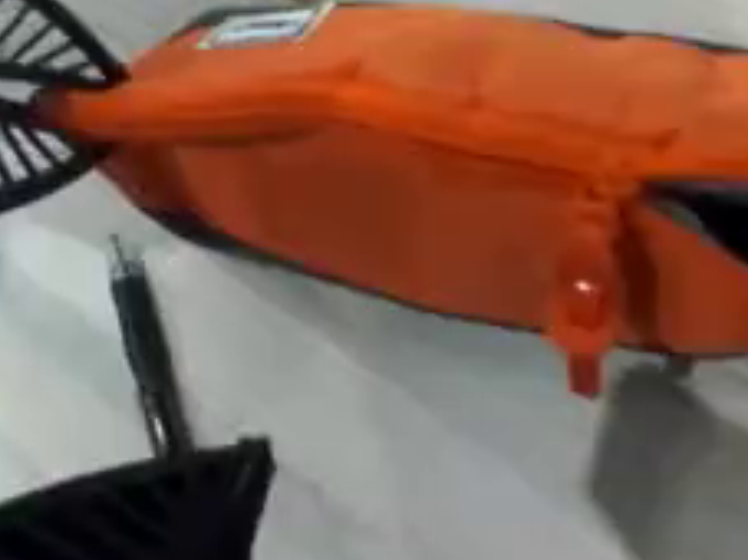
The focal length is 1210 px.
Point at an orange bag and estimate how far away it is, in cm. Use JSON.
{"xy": [598, 186], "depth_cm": 27.1}
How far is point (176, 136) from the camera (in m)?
0.315
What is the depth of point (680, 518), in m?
0.362
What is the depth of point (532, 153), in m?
0.273
